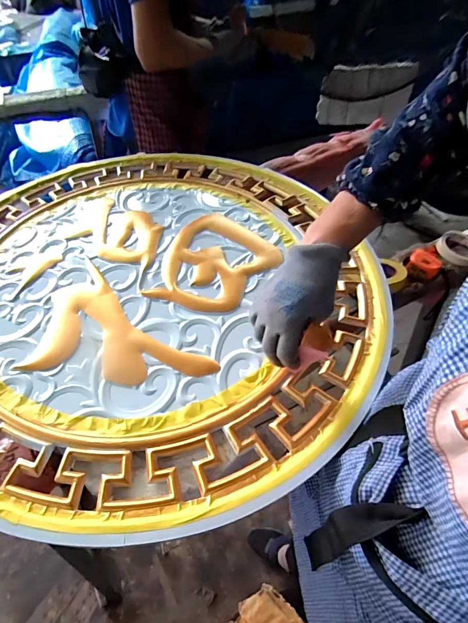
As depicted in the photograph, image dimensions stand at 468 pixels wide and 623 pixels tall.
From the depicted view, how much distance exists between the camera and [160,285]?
563mm

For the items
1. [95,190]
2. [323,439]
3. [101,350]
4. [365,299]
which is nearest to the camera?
[323,439]

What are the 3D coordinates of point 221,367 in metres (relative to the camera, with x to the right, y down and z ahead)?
(-0.021, 0.082, 0.459)

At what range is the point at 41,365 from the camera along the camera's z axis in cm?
43.8

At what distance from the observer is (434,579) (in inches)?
10.10

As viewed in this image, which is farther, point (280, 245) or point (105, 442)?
point (280, 245)

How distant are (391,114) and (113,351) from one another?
2013mm

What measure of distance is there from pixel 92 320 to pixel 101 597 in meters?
0.923

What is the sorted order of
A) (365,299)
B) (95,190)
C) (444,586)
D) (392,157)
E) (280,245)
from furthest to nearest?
(95,190)
(280,245)
(365,299)
(392,157)
(444,586)

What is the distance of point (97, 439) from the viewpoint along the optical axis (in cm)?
37.5

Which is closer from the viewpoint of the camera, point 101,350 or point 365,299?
point 101,350

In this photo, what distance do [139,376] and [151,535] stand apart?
0.199 m

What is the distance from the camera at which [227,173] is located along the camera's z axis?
82.7 cm

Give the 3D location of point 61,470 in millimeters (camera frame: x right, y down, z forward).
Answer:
(-205, 190, 348)

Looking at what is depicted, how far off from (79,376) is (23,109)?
174.8 centimetres

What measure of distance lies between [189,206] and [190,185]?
0.085 meters

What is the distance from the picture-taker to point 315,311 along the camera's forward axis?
1.291 feet

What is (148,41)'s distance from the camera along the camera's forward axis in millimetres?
759

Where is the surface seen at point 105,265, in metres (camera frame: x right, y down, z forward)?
(-0.237, -0.080, 0.588)

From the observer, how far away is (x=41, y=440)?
367 mm

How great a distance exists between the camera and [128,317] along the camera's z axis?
515 millimetres

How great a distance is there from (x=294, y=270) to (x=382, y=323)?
21.5cm

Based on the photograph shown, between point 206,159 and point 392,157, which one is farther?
point 206,159
